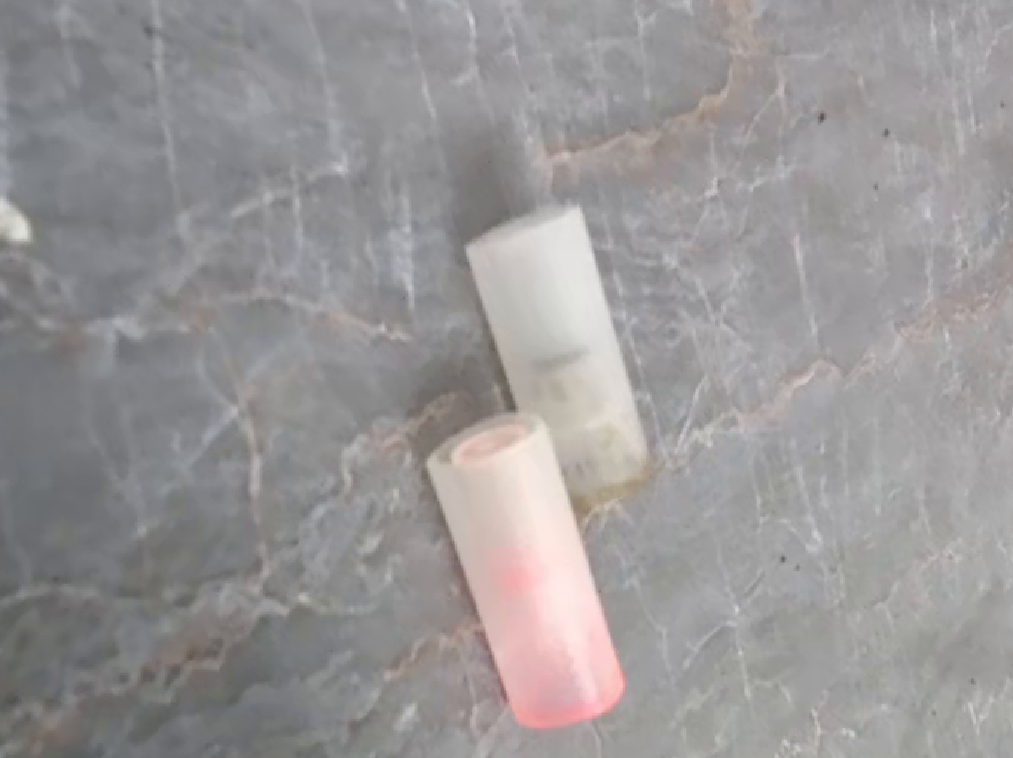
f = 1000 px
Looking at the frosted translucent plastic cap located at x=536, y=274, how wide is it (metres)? about 0.015 metres
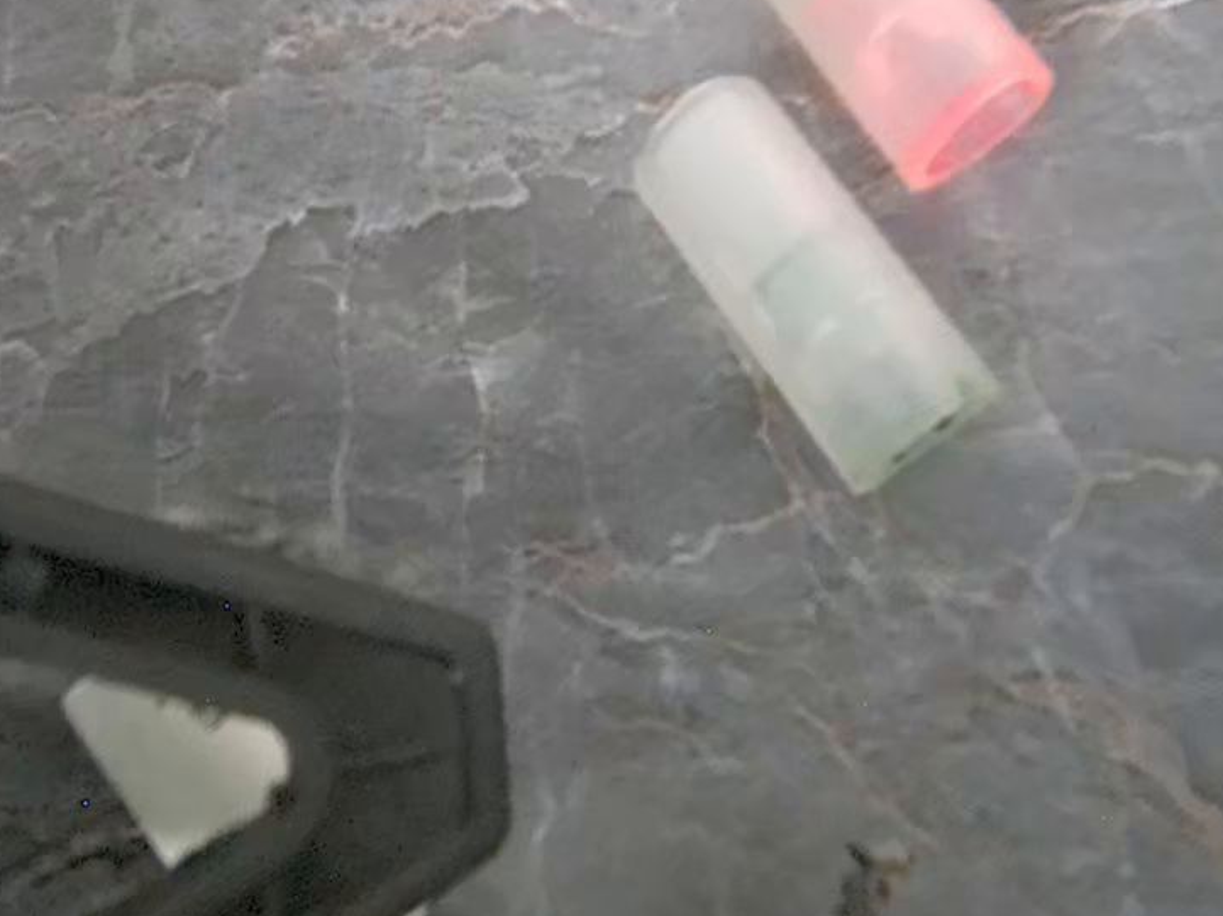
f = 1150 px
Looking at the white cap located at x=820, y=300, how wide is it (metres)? about 0.015 metres
